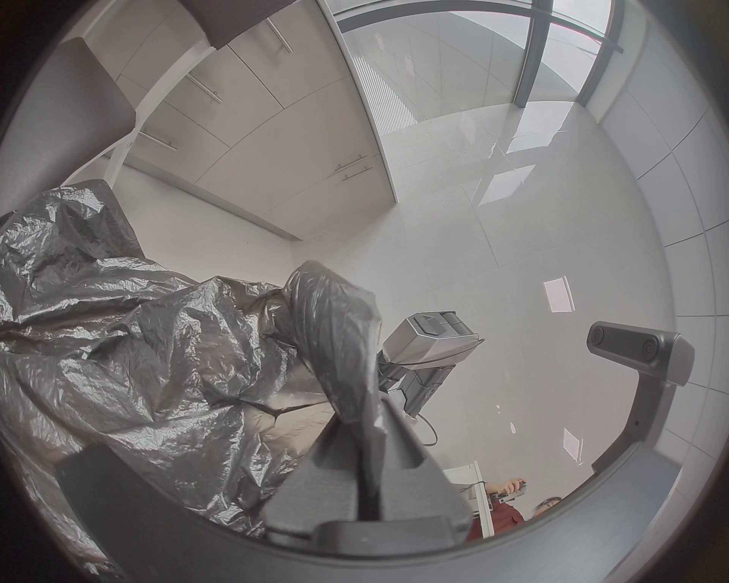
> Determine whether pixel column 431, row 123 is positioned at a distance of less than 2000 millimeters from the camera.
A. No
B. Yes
B. Yes
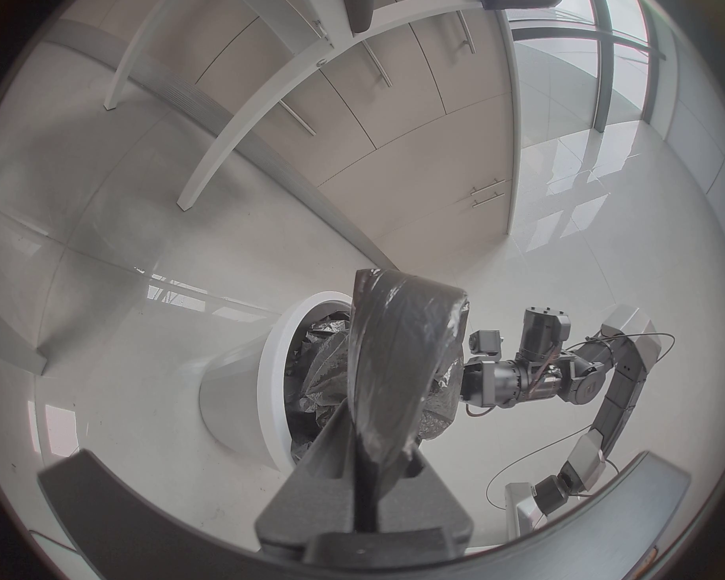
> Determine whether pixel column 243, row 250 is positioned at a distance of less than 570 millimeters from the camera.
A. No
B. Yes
B. Yes
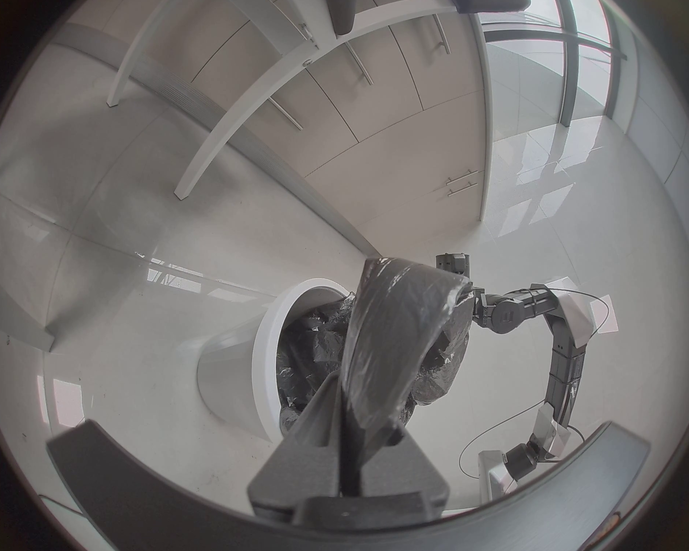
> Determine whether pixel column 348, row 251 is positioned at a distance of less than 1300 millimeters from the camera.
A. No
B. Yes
B. Yes
